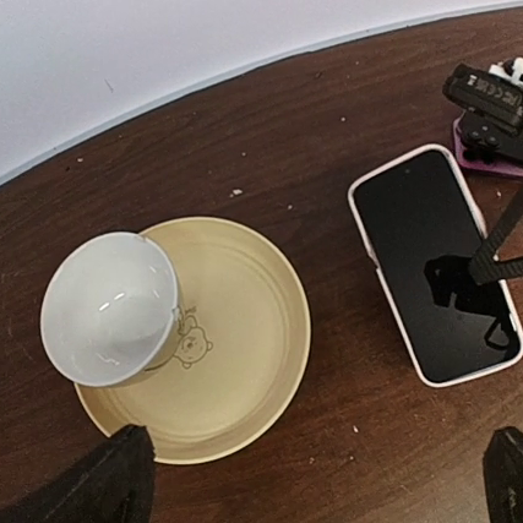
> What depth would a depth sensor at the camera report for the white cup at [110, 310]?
~12.0 inches.
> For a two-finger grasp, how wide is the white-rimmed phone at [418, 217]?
~2.4 inches.
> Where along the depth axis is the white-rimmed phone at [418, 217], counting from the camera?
~10.3 inches.
